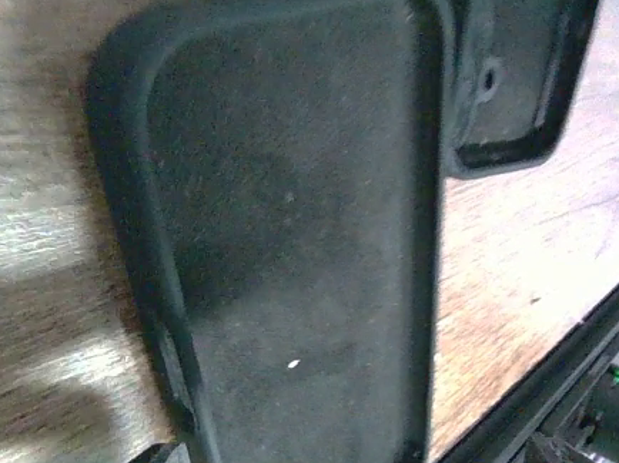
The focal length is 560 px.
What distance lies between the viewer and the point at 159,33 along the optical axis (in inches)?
2.90

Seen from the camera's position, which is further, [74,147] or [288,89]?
[288,89]

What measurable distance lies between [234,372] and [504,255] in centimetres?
13.0

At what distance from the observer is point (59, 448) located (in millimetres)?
89

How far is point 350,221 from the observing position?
0.13 meters

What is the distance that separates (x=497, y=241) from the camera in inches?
7.71

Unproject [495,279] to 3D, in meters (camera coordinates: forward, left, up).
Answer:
(0.205, -0.070, -0.018)

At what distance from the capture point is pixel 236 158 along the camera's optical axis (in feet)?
0.32

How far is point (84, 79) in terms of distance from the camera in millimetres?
78

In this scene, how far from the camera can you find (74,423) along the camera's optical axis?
0.297 feet

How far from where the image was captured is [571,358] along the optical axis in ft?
1.13

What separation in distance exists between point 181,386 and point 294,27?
0.210ft

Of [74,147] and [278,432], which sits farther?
[278,432]

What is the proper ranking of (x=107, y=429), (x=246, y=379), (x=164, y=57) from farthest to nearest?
(x=246, y=379), (x=107, y=429), (x=164, y=57)

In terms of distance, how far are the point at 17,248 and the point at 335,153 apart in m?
0.06

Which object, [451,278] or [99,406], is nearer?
[99,406]

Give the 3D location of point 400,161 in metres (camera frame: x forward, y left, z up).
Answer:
(0.136, -0.022, 0.017)

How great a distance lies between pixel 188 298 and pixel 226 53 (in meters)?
0.04

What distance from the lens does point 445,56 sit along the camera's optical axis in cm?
12.6

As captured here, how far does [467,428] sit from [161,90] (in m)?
0.20

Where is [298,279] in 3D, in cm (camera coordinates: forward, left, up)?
(12.1, 0.2, -1.1)

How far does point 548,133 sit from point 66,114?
0.15m

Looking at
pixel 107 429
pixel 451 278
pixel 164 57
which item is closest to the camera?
pixel 164 57
